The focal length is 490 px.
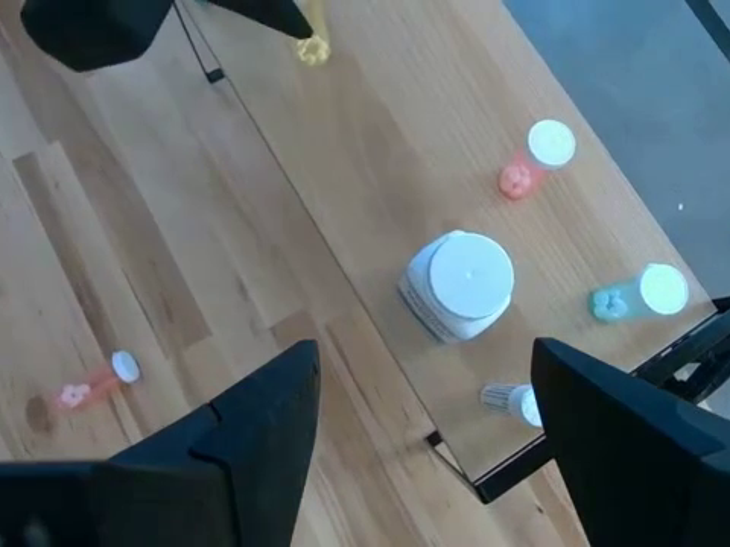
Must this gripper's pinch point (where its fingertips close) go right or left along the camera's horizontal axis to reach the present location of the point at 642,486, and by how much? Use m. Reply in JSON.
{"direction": "right", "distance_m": 0.023}

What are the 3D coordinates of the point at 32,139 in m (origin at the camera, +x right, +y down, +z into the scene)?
(-0.305, -0.124, 0.463)

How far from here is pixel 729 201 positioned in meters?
1.418

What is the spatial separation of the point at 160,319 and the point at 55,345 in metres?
0.088

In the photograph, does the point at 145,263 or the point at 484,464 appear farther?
the point at 145,263

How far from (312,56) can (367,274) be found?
153 mm

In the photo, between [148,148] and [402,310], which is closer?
[402,310]

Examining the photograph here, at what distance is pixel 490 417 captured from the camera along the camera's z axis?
0.291 metres

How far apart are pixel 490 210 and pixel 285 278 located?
0.210 m

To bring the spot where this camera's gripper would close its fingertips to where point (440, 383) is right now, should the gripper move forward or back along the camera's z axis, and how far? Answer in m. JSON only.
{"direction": "forward", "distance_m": 0.185}

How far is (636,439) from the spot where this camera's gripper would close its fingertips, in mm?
47

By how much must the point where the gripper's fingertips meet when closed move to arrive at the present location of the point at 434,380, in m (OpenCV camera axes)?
(0.026, 0.045, 0.185)

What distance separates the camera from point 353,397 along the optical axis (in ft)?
1.426

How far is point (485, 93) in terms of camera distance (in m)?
0.335

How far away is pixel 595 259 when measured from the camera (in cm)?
31.2

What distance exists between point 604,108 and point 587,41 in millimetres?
230

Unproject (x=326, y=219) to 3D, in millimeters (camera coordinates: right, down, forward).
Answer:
(-24, -34, 309)

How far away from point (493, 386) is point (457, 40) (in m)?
0.238

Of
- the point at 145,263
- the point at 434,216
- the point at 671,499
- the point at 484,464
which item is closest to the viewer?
the point at 671,499

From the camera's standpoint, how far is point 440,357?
296 mm

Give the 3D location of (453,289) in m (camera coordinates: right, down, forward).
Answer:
(0.040, 0.007, 0.217)

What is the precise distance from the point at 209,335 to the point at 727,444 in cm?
42.1

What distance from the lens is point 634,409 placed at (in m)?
0.069

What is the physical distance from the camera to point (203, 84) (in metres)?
0.483

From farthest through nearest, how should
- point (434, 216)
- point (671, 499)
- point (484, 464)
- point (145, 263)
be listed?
point (145, 263) → point (434, 216) → point (484, 464) → point (671, 499)

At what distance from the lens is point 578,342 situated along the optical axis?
301mm
